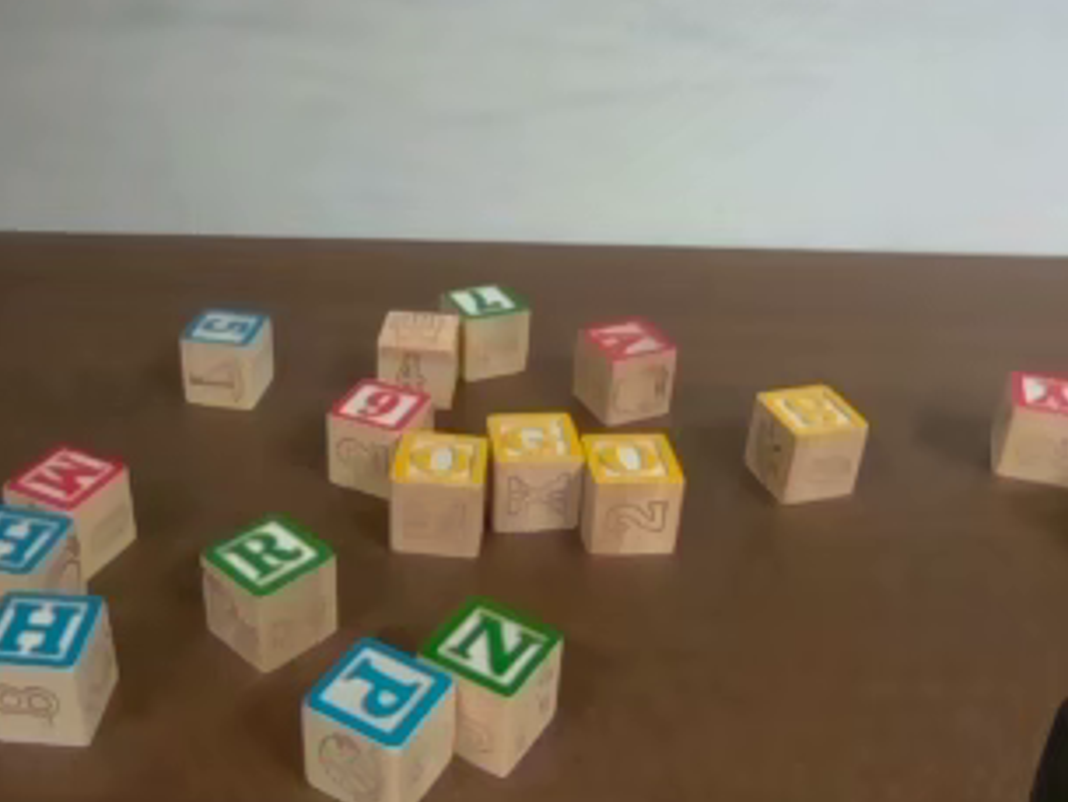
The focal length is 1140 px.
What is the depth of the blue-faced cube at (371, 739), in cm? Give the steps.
True size ≈ 3.9 cm
Opposite edges: (342, 798), (411, 661)
Size in pixels = √((411 - 342)² + (798 - 661)²) = 153 px
Distance = focal length × true size / size in pixels = 1140 × 3.9 / 153 = 29.1 cm
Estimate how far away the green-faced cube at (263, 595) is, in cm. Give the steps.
True size ≈ 4.3 cm
Opposite edges: (211, 622), (333, 561)
Size in pixels = √((333 - 211)² + (622 - 561)²) = 136 px
Distance = focal length × true size / size in pixels = 1140 × 4.3 / 136 = 36.0 cm
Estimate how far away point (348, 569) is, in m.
0.384
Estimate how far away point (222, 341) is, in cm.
45.9
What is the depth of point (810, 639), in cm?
35.5
